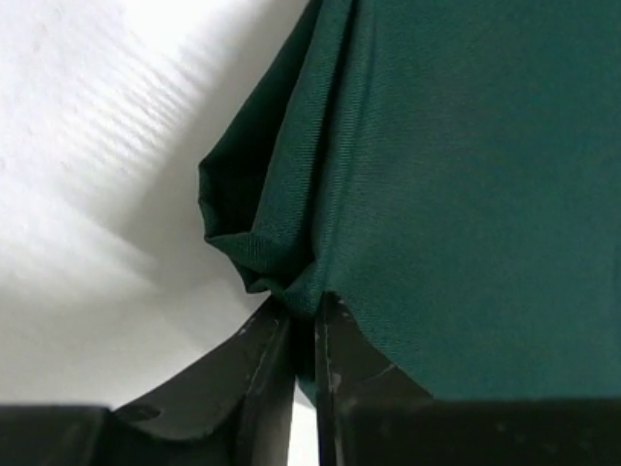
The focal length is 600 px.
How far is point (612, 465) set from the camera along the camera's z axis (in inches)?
1.23

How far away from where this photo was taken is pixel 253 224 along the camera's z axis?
0.15 metres

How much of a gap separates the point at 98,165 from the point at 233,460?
0.10m

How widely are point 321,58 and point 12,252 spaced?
85 mm

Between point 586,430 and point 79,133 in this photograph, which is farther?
point 79,133

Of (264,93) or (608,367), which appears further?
(608,367)

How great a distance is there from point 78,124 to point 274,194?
0.05 m

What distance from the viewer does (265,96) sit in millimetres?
152

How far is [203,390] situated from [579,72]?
17.0cm

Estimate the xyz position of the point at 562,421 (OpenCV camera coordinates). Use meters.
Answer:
(0.014, 0.011, 0.033)

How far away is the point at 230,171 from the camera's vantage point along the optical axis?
0.497 feet

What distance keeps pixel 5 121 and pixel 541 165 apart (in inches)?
6.12

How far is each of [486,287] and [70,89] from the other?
133mm

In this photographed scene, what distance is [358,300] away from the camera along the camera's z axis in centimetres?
16.5

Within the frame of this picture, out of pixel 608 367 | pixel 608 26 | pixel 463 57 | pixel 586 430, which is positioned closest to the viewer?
pixel 586 430

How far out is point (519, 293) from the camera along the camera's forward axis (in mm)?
196

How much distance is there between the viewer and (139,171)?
0.15 metres

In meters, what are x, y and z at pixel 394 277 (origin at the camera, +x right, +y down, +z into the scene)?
(0.025, 0.013, 0.172)

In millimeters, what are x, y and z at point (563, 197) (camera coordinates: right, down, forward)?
(87, -12, 200)

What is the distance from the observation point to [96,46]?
0.14 metres

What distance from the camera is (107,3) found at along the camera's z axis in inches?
5.46

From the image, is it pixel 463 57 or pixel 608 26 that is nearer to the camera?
pixel 463 57

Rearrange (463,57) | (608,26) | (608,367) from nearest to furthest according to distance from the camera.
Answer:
(463,57)
(608,26)
(608,367)
